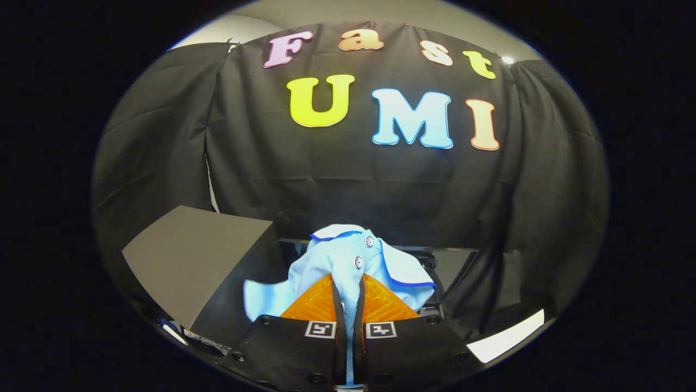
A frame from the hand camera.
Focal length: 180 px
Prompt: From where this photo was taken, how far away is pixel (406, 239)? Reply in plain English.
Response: The distance between the lens and pixel (406, 239) is 88.9 centimeters.

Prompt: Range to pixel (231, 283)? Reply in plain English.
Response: The distance from the camera to pixel (231, 283) is 19.3 centimeters.

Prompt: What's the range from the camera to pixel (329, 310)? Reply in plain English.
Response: Measured from the camera, pixel (329, 310) is 8.4 centimeters away.

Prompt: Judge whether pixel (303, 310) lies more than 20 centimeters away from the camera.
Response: no

